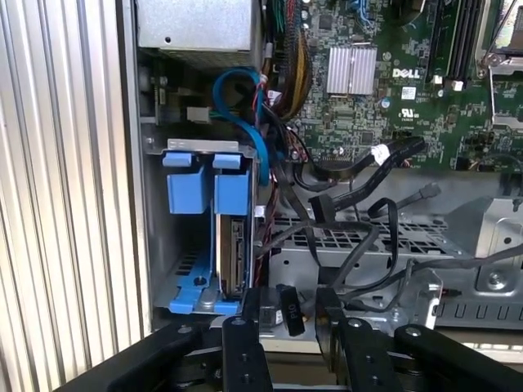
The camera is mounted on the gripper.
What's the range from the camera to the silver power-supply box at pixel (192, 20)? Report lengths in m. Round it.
0.17
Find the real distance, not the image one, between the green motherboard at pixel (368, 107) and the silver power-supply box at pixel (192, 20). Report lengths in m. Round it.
0.20
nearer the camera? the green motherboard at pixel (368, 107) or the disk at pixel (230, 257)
disk
